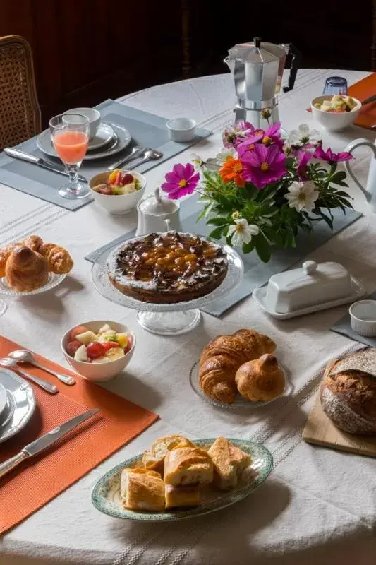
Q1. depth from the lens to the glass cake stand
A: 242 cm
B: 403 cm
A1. A

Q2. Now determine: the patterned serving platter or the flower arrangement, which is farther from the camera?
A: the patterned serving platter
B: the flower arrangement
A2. B

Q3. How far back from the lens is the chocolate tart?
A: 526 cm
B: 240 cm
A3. B

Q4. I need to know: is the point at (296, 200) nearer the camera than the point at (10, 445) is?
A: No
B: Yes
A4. A

